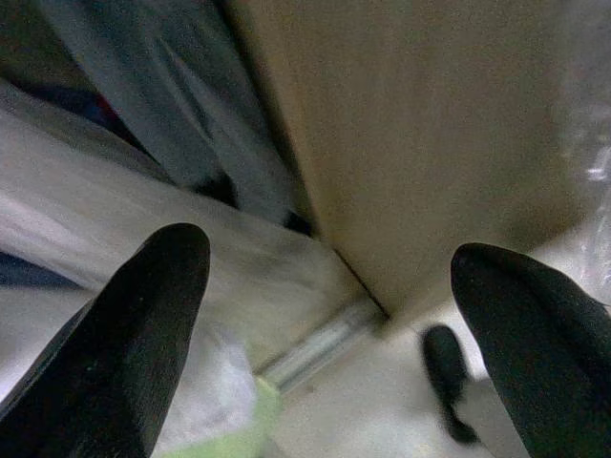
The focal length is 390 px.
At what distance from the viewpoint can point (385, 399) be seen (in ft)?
2.172

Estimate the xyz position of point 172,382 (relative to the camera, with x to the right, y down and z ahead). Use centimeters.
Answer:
(-2.9, 3.3, 8.2)

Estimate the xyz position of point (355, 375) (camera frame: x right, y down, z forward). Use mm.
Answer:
(82, 263, 680)

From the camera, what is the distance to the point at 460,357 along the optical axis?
60.3cm

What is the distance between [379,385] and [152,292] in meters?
0.673

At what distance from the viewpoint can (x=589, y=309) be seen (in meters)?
0.065

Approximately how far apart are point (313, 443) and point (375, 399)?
0.419 feet

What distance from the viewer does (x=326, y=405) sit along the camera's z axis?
0.671 meters

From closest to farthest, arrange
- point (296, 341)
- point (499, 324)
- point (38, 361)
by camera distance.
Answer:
point (38, 361) → point (499, 324) → point (296, 341)

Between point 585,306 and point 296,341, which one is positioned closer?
point 585,306

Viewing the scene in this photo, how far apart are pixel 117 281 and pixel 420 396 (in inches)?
27.10

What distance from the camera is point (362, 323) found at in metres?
0.637

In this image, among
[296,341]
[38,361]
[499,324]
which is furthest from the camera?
[296,341]

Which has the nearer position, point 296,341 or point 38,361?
point 38,361

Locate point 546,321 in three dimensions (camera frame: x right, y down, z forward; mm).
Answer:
(41, 16, 66)

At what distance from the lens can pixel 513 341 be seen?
0.250ft

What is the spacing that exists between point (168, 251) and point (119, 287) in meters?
0.016

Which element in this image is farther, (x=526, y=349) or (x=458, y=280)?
(x=458, y=280)

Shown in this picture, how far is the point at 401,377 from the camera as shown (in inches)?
26.40

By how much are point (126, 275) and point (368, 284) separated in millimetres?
533

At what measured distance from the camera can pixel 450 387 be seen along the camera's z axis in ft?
1.931

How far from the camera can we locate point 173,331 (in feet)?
0.259
